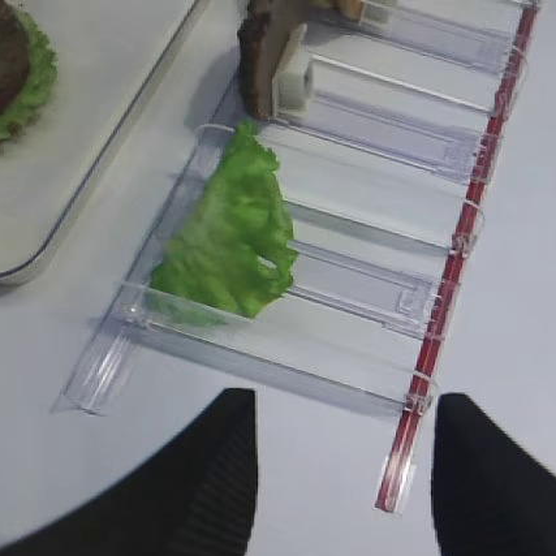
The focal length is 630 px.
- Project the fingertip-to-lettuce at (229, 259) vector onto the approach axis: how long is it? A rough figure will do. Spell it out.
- Two hundred eleven millimetres
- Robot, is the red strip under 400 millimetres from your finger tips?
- Yes
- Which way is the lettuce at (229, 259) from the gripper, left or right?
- Left
